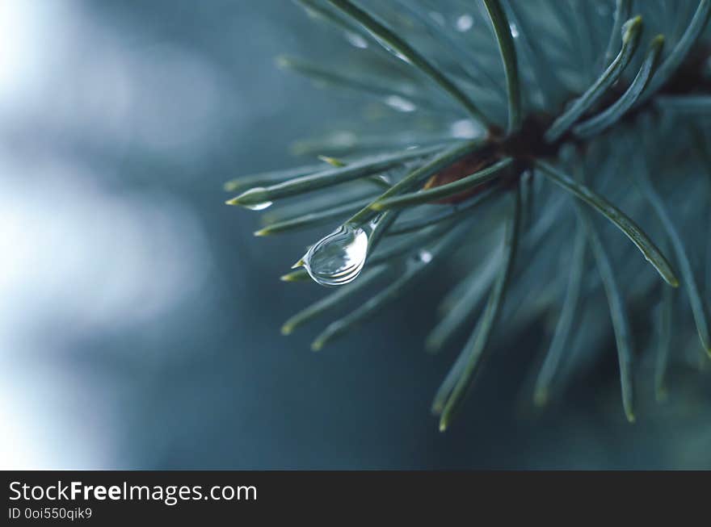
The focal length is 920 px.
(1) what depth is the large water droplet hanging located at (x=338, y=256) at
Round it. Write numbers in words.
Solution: eight centimetres
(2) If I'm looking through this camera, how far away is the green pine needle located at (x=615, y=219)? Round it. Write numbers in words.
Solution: eight centimetres
